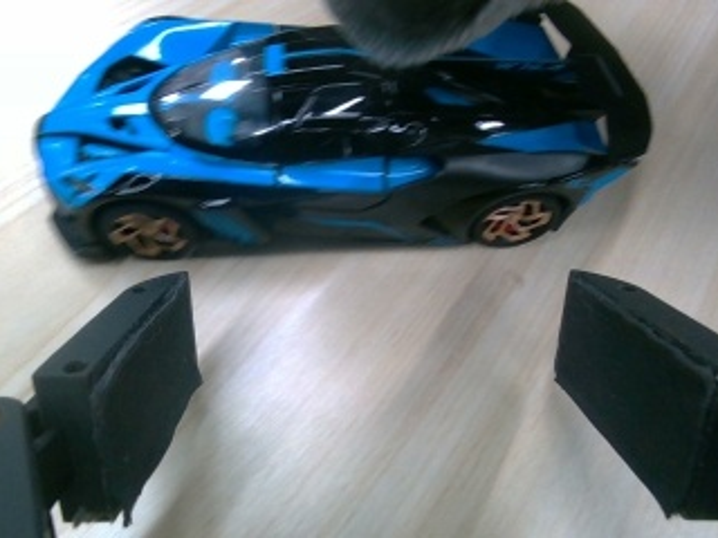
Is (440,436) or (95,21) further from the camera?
(95,21)

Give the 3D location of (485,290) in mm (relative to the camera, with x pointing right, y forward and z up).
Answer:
(33, 130, -6)

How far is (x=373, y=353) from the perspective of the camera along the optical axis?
0.12 m

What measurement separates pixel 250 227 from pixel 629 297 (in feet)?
0.26

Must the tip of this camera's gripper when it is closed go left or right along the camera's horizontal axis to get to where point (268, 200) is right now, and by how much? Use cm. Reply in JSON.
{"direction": "left", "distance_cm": 2.4}

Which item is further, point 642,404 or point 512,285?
point 512,285

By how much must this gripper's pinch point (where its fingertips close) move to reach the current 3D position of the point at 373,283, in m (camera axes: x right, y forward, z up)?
(0.001, 0.013, 0.004)

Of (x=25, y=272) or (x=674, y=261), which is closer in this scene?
(x=25, y=272)

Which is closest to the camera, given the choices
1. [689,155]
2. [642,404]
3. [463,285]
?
[642,404]

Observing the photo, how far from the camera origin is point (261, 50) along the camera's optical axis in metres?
0.12

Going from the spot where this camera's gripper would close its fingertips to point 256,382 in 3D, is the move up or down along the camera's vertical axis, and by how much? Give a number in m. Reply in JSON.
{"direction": "down", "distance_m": 0.018}

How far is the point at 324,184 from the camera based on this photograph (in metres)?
0.11

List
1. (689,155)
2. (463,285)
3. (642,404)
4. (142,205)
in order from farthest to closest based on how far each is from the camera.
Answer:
1. (689,155)
2. (463,285)
3. (142,205)
4. (642,404)

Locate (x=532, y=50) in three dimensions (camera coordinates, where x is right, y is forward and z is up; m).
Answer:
(0.047, 0.134, 0.059)

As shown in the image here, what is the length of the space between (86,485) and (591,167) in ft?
0.39

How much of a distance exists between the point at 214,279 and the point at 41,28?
12.4 cm

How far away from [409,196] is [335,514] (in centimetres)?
7.1

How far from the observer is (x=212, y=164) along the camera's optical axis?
10.9cm

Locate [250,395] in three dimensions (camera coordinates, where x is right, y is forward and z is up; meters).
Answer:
(-0.025, 0.108, -0.028)

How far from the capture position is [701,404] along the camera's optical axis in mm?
63

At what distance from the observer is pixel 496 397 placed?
115mm

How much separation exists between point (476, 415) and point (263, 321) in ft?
0.18

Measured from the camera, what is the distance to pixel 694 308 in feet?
0.44

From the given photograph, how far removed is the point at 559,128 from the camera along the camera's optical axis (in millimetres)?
120

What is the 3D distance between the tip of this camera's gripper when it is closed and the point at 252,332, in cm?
2.9

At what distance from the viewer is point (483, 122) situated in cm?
11.8

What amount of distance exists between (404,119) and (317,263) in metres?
0.04
